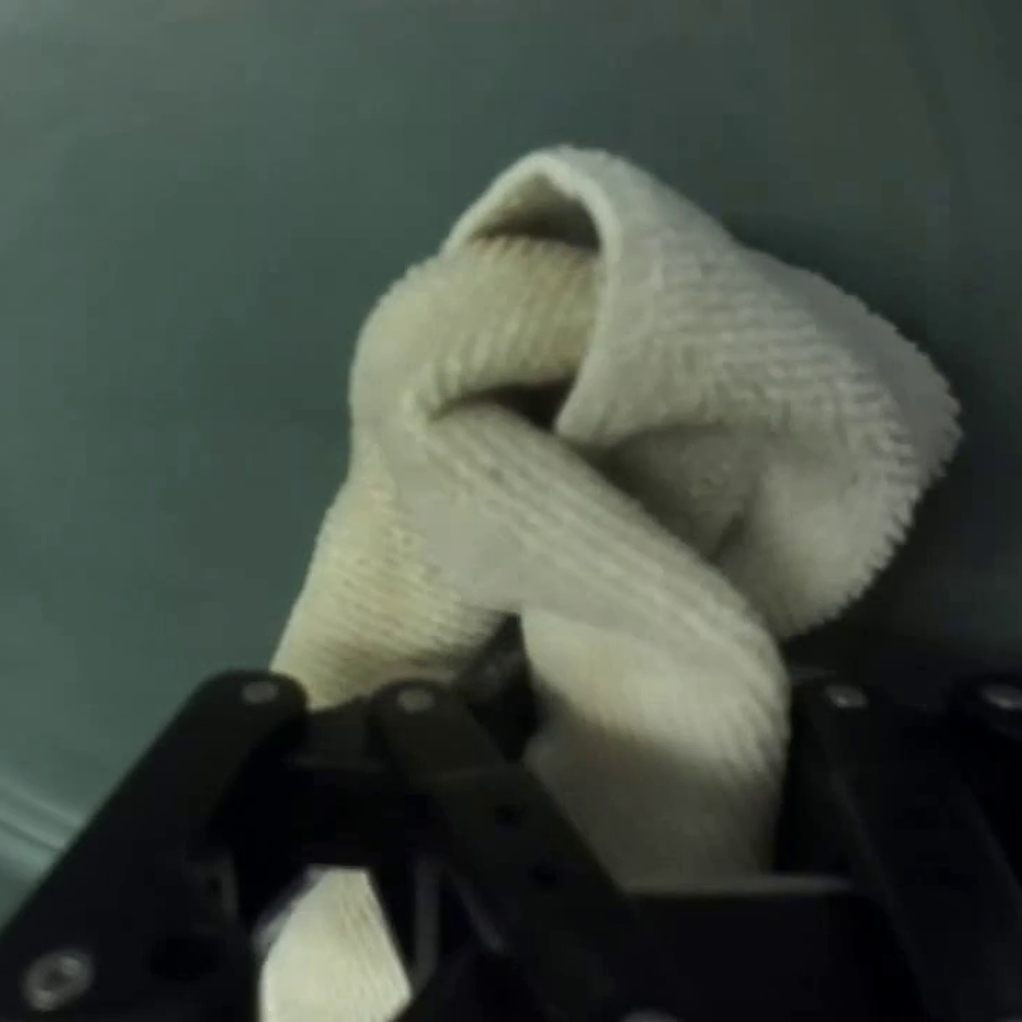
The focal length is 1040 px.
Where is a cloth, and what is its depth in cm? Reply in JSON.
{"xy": [656, 435], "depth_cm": 13.0}
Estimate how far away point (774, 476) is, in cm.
13.5
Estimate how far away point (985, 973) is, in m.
0.078
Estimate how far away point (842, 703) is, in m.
0.119
